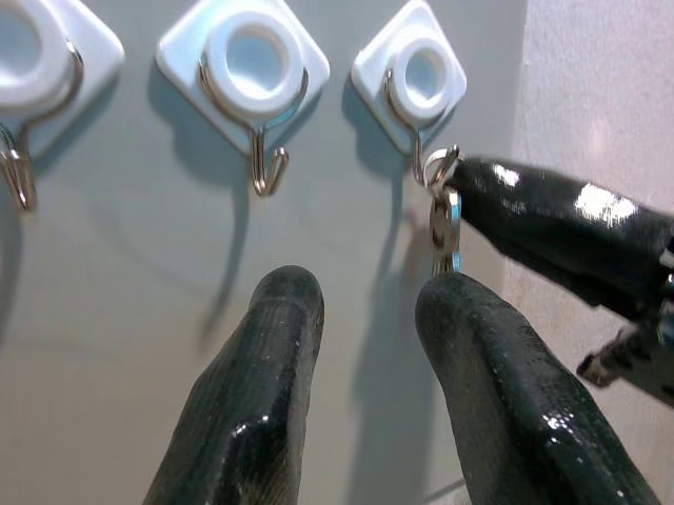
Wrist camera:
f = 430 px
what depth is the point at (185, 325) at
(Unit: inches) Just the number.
5.1
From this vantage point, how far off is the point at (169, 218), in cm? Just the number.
12.3
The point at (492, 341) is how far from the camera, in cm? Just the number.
7.0
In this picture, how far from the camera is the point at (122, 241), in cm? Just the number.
11.8
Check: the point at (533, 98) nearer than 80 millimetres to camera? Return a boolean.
False
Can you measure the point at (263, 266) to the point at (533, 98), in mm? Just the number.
147
